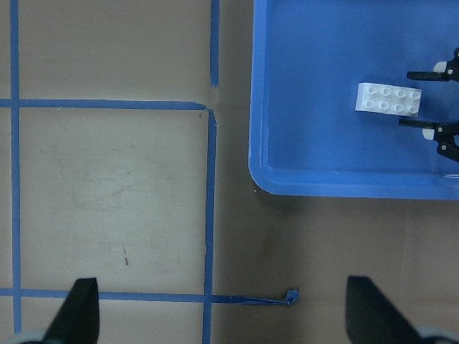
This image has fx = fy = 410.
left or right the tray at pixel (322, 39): right
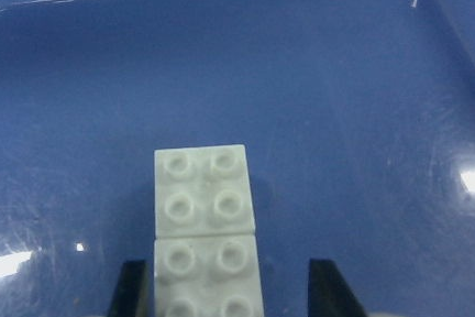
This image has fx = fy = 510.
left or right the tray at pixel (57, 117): left
